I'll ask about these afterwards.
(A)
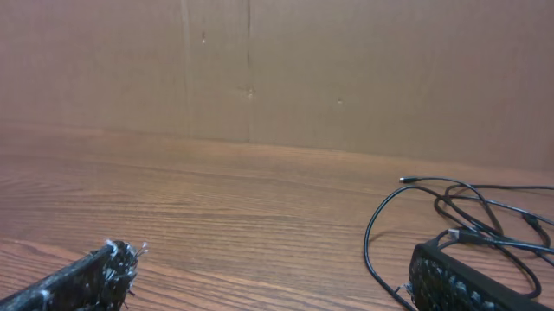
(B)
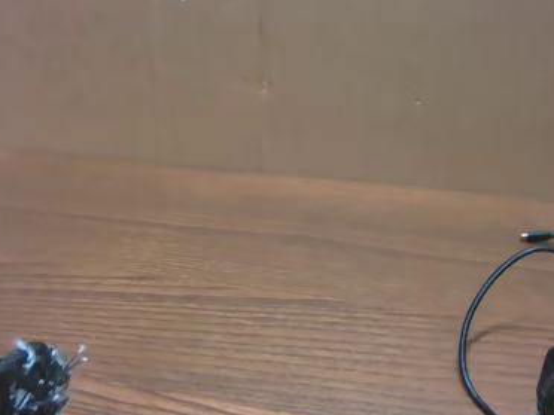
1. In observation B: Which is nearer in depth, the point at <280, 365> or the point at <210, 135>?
the point at <280, 365>
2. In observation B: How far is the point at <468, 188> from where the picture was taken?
about 60.5 centimeters
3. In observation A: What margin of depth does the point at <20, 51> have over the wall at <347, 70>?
about 11.0 centimeters
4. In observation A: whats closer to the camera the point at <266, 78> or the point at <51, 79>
the point at <266, 78>
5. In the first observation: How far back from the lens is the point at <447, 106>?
about 55.4 centimeters
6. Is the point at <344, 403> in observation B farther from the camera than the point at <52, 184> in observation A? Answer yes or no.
no
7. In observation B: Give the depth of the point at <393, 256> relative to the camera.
about 47.0 centimeters
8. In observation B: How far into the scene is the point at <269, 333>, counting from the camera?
about 37.7 centimeters
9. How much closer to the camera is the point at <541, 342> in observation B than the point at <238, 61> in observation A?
22.9 centimeters
